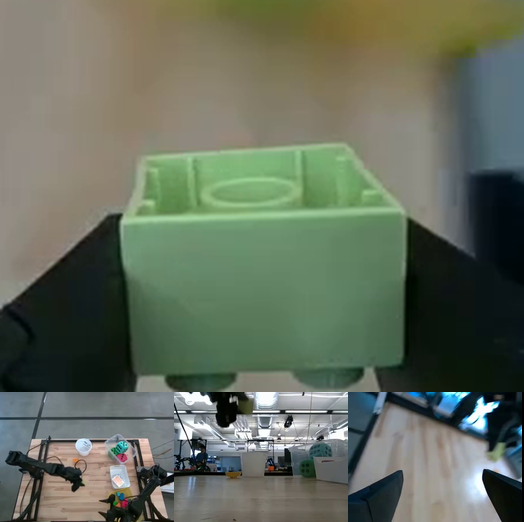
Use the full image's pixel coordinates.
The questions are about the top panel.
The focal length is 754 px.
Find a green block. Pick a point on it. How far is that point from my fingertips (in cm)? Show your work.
Where the fingertips would meet: pixel (254, 242), depth ≈ 11.0 cm
Green block: pixel (265, 258), depth ≈ 8.3 cm
Forward = object depth - fingertip depth = 8.3 - 11.0 = -2.7 cm
Right of the fingertips ≈ -0.1 cm
Down from the fingertips ≈ -0.3 cm
Total distance = √(forward² + right² + down²) = √((-2.7)² + (-0.1)² + (-0.3)²) = 2.7 cm
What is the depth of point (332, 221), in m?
0.083
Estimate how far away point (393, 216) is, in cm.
8.3
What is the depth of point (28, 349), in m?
0.066
